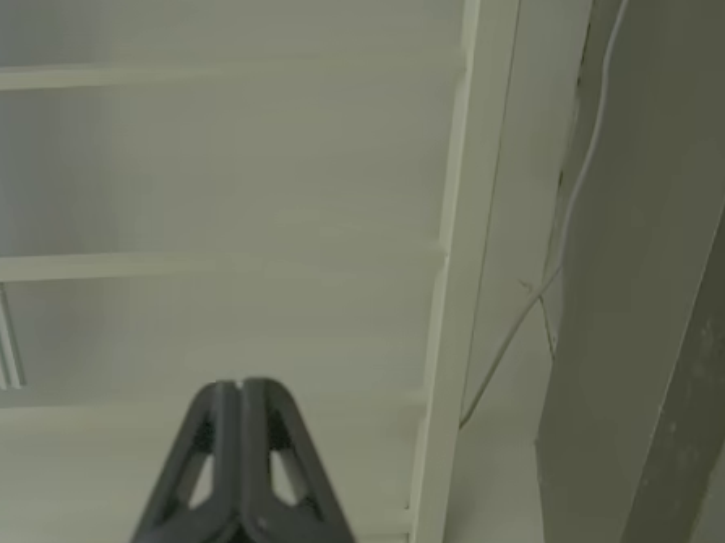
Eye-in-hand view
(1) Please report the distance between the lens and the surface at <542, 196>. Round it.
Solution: 108 centimeters
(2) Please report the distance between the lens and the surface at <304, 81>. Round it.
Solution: 98 centimeters
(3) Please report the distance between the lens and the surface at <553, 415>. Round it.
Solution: 108 centimeters
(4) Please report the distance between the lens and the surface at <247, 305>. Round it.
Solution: 110 centimeters
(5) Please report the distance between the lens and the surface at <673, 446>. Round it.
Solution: 83 centimeters
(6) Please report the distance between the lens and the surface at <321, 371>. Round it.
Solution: 115 centimeters
